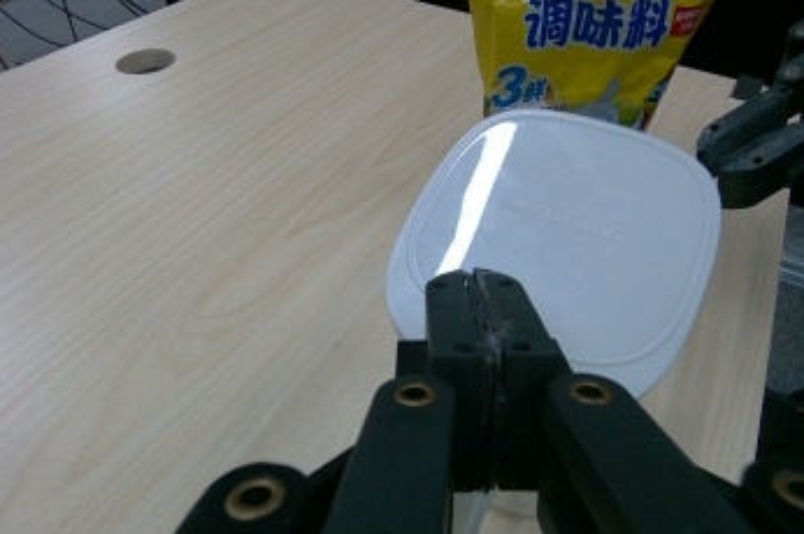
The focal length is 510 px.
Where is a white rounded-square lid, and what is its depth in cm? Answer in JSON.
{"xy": [568, 203], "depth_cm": 13.8}
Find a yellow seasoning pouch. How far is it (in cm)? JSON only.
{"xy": [579, 54], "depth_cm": 23.4}
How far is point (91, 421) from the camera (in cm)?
21.7
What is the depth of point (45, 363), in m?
0.23
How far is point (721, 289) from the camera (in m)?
0.28
